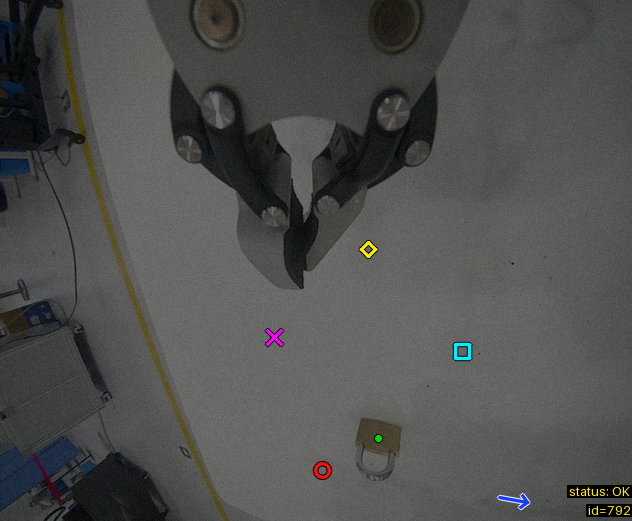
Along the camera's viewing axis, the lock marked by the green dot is 9.9 inches out.
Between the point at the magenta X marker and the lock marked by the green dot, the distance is 6.4 inches.
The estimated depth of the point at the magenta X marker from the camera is 11.7 inches.
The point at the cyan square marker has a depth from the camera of 8.4 inches.
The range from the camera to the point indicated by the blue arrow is 8.9 inches.
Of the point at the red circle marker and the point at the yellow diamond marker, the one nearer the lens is the point at the yellow diamond marker.
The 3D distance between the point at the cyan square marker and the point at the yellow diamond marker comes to 5.1 inches.
